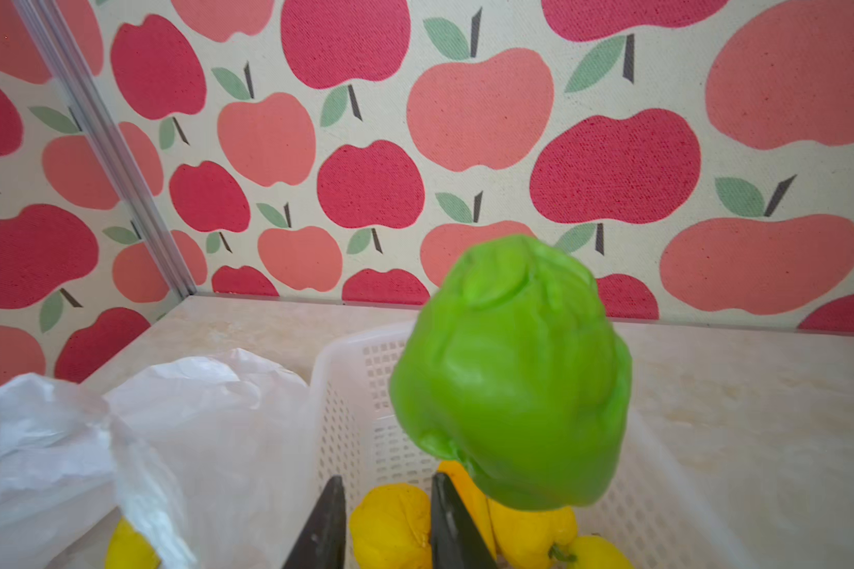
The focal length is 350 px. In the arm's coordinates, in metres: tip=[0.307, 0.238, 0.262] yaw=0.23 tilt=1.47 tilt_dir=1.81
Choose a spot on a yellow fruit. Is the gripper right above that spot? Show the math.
Yellow fruit: pixel (389, 518)
Spot straight below the gripper: below the picture
Offset right in the picture ≈ -0.025 m
Offset up in the picture ≈ 0.085 m
Picture right, in the arm's axes = (cos(yaw), sin(yaw)) = (cos(0.23), sin(0.23)) = (0.974, 0.228)
Picture up, in the arm's axes = (-sin(yaw), cos(yaw)) = (-0.228, 0.974)
Move = offset right · picture right + offset up · picture up = -0.025 · (0.974, 0.228) + 0.085 · (-0.228, 0.974) = (-0.044, 0.077) m
Target = tip + move = (0.307, 0.238) + (-0.044, 0.077) = (0.263, 0.315) m
Distance to move = √((-0.044)² + 0.077²) = 0.089 m
Lined up (within 0.02 m)? 0.089 ≥ 0.02, so no
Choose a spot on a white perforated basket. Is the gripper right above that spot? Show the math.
White perforated basket: pixel (688, 557)
Spot straight below the gripper: below the picture
Offset right in the picture ≈ 0.164 m
Offset up in the picture ≈ 0.045 m
Picture right, in the arm's axes = (cos(yaw), sin(yaw)) = (cos(0.23), sin(0.23)) = (0.974, 0.228)
Picture up, in the arm's axes = (-sin(yaw), cos(yaw)) = (-0.228, 0.974)
Move = offset right · picture right + offset up · picture up = 0.164 · (0.974, 0.228) + 0.045 · (-0.228, 0.974) = (0.149, 0.081) m
Target = tip + move = (0.307, 0.238) + (0.149, 0.081) = (0.456, 0.319) m
Distance to move = √(0.149² + 0.081²) = 0.170 m
Lined up (within 0.02 m)? 0.170 ≥ 0.02, so no
